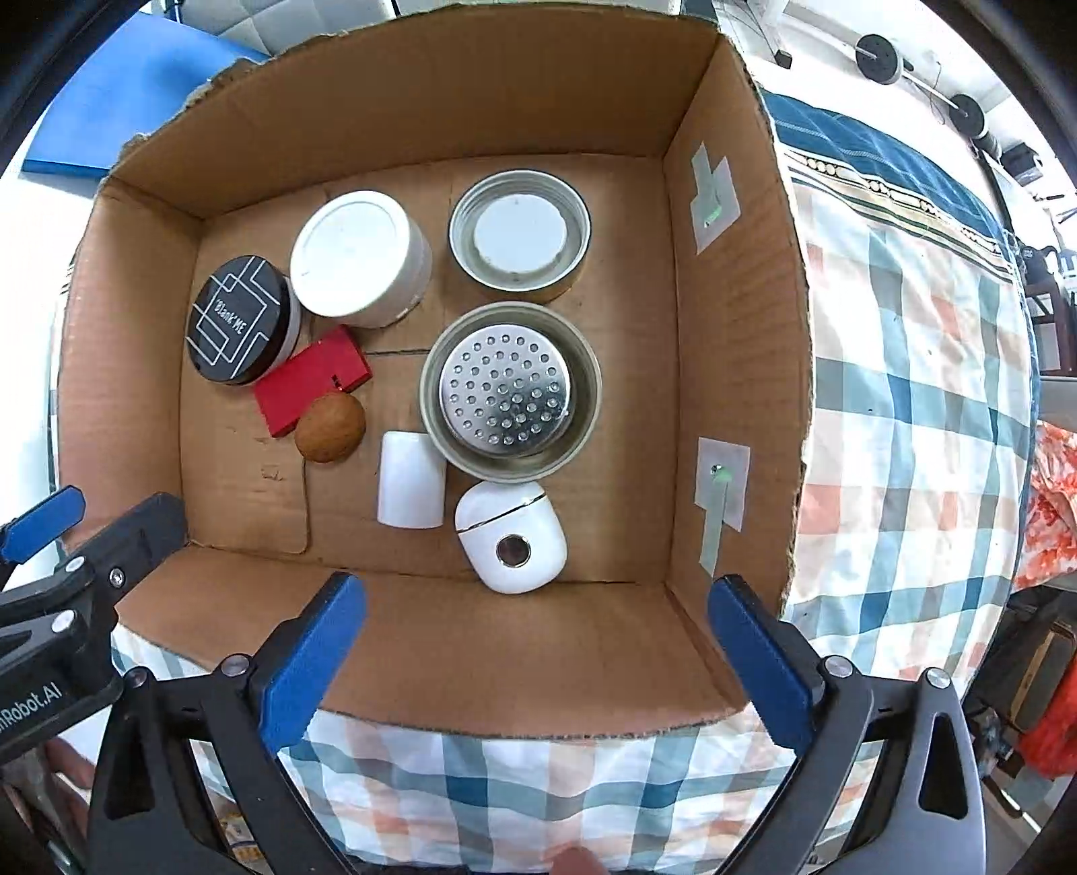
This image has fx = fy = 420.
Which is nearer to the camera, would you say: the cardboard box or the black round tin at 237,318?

The cardboard box sits closer.

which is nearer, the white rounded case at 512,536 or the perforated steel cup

I'd say the perforated steel cup.

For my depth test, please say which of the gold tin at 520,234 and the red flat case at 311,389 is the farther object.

The red flat case.

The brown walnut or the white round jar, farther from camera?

My answer is the brown walnut.

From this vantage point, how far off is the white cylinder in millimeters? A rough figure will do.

Somewhere near 187 millimetres.

